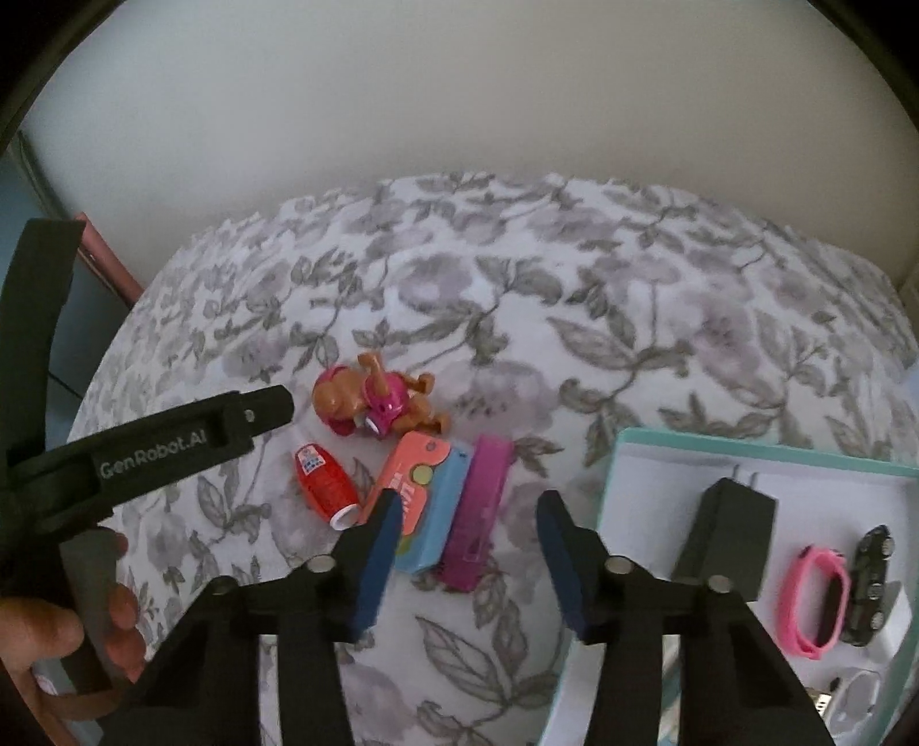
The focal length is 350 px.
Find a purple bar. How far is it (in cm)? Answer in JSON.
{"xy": [477, 511], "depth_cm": 16.8}
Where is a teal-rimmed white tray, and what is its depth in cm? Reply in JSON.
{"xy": [747, 454], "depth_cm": 13.5}
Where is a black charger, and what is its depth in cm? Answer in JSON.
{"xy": [727, 534], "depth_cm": 11.6}
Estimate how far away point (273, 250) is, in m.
0.364
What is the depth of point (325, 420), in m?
0.199
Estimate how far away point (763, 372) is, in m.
0.172
